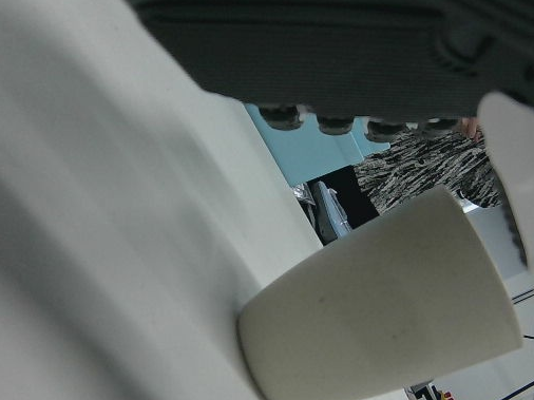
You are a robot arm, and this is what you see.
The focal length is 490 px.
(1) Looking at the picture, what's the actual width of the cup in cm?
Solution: 6.7 cm
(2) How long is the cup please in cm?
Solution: 10.7 cm
